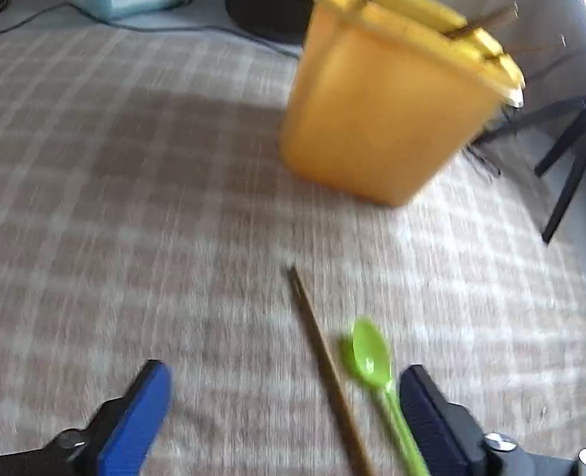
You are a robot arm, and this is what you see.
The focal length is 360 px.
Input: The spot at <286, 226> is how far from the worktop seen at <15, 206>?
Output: 18.5 cm
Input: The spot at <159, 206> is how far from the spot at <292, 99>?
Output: 11.3 cm
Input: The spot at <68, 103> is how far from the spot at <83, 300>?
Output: 18.2 cm
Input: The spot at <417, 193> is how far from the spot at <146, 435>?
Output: 25.4 cm
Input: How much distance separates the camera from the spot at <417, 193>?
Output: 27.4 cm
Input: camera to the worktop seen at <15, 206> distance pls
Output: 18.6 cm
